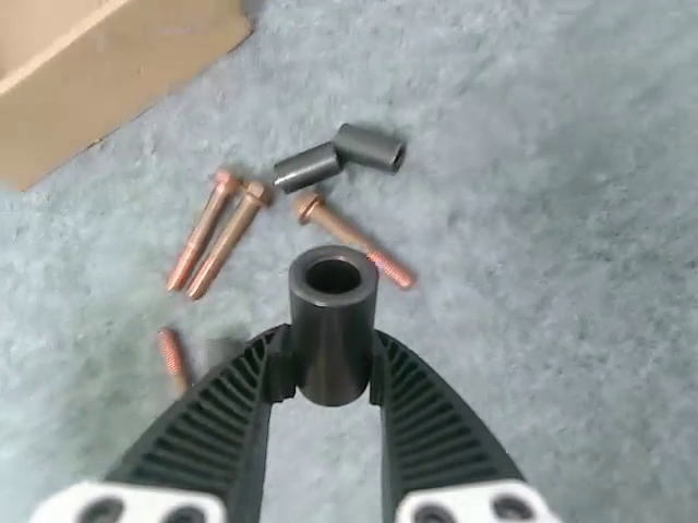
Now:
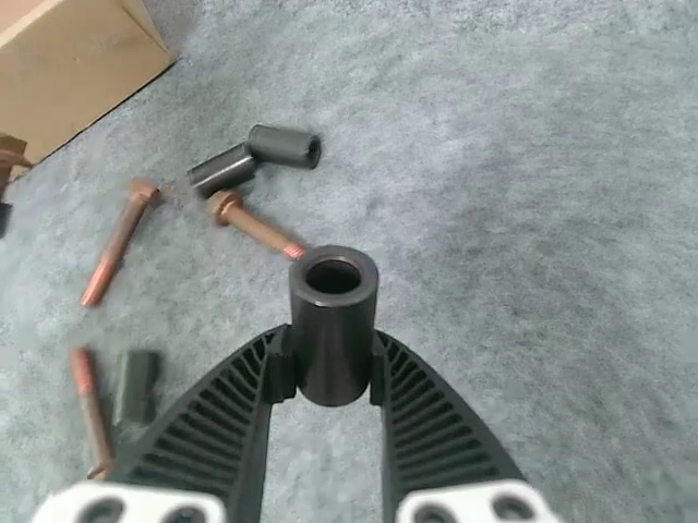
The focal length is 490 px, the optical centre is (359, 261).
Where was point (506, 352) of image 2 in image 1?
[569, 373]
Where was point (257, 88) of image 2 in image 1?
[339, 74]
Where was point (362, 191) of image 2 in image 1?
[445, 200]
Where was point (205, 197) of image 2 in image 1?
[288, 192]
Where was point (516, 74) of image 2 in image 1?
[611, 95]
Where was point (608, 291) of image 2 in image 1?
[672, 327]
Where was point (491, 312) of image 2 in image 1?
[559, 334]
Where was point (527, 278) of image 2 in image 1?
[598, 306]
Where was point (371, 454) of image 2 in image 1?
hidden
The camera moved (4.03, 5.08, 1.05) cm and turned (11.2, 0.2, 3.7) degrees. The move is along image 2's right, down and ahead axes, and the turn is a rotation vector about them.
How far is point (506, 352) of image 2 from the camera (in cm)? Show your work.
Same point in image 1: (569, 373)
Lens distortion: small
Corrected for the turn = (569, 373) rotated by (-11.2, -0.2, -3.7) degrees = (591, 464)
Parallax in y = 464 - 352 = 112 px
Pixels from centre = 464 - 261 = 203 px
Depth = (focal length × move down - pixels from centre × move ahead) / parallax = (490 × 5.08 - 203 × 1.05) / 112 = (2489.2 - 213.15) / 112 = 2276.05 / 112 = 20.3 cm
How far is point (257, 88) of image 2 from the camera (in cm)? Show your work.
Same point in image 1: (339, 74)
Lens distortion: small
Corrected for the turn = (339, 74) rotated by (-11.2, -0.2, -3.7) degrees = (330, 179)
Parallax in y = 179 - 88 = 91 px
Pixels from centre = 179 - 261 = -82 px
Depth = (focal length × move down - pixels from centre × move ahead) / parallax = (490 × 5.08 - (-82) × 1.05) / 91 = (2489.2 - (-86.1)) / 91 = 2575.3 / 91 = 28.3 cm
